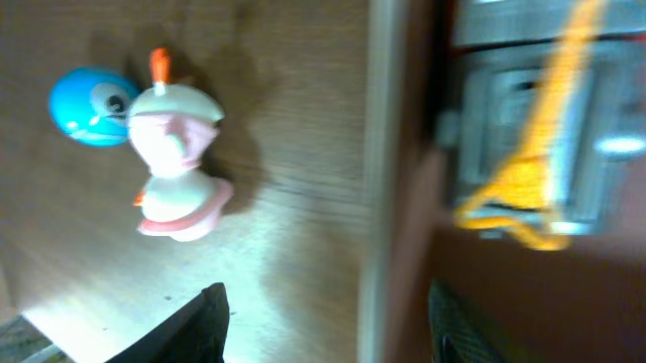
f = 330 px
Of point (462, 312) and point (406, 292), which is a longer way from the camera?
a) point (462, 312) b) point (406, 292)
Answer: b
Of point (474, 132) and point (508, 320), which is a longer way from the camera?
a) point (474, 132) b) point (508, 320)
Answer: b
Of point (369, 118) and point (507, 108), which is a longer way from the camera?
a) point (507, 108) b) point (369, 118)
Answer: b
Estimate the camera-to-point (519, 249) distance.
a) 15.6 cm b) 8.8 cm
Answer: a
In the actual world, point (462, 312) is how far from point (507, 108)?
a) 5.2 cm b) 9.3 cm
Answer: b
